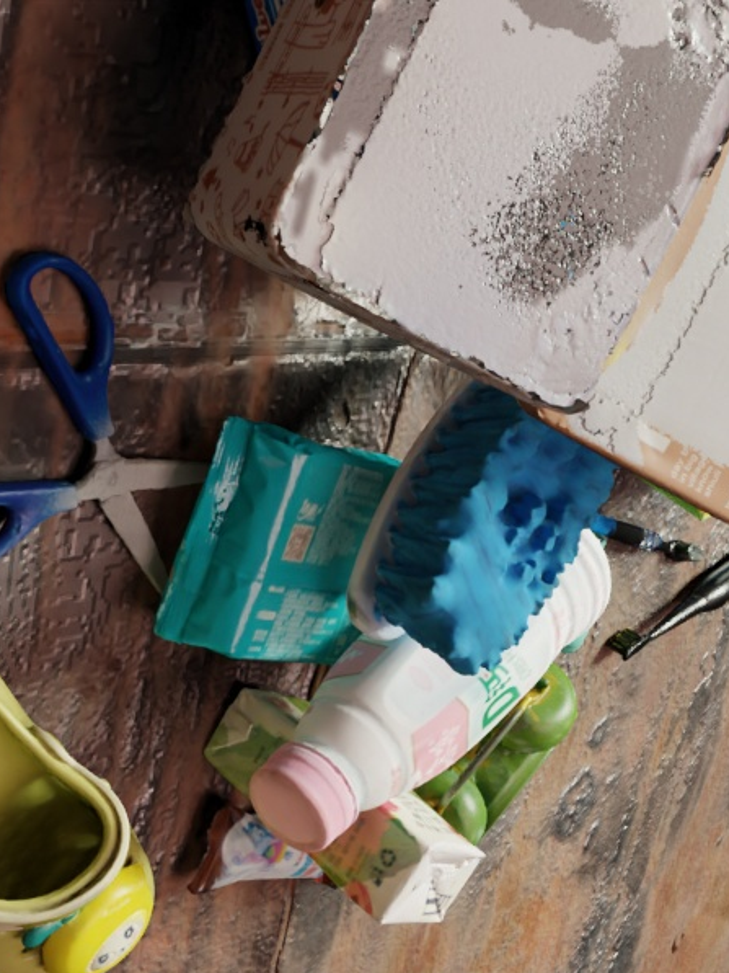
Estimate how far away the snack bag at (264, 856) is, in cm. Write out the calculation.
Edges: (188, 886), (322, 870)
True span ≈ 6.4 cm
Span in the image = √((322 - 188)² + (886 - 870)²) = 135 px
Focal length ≈ 1500 px
Depth = focal length × true span / span in the image = 1500 × 6.4 / 135 = 71.1 cm
